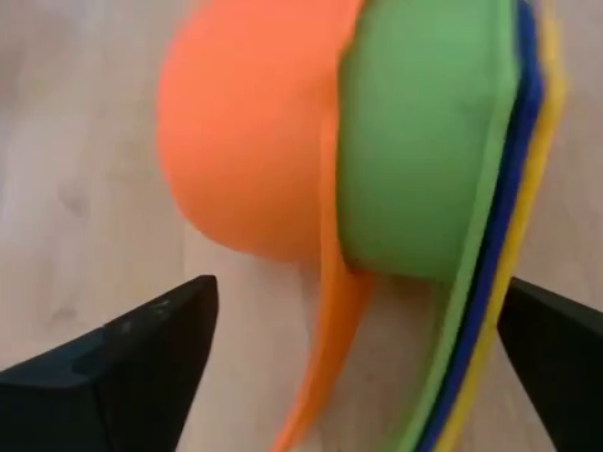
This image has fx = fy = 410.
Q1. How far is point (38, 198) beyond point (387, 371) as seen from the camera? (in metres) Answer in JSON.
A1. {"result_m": 0.059}

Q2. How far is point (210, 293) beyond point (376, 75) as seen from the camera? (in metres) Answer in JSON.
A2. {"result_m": 0.027}

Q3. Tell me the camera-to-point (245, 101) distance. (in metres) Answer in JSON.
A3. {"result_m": 0.085}

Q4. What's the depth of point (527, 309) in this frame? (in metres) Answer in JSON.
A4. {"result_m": 0.088}

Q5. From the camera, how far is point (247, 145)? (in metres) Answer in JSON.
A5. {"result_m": 0.087}

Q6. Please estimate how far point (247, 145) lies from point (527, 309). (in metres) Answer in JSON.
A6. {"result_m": 0.071}

